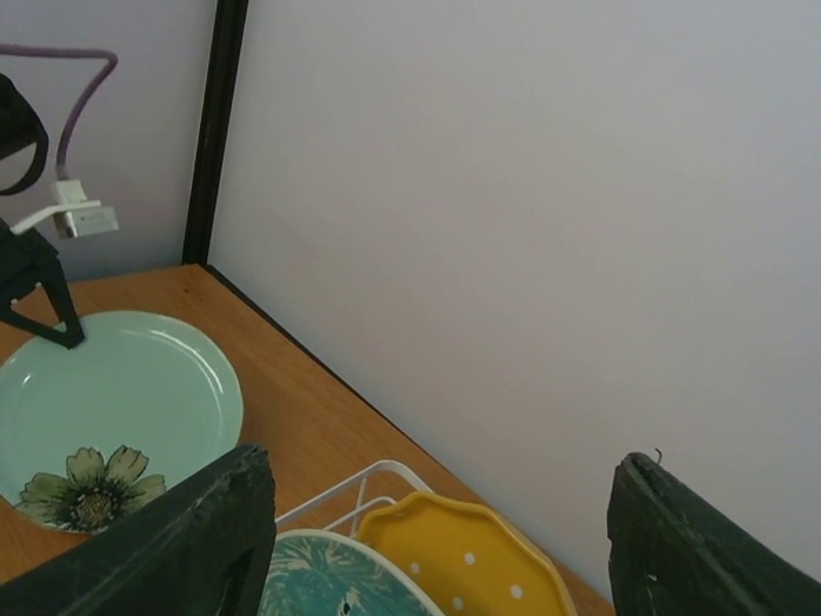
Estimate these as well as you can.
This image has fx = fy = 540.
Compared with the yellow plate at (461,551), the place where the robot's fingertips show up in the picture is higher.
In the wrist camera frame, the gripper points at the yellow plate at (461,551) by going down.
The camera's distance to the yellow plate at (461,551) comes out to 353mm.
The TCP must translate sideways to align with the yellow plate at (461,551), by 10mm right.
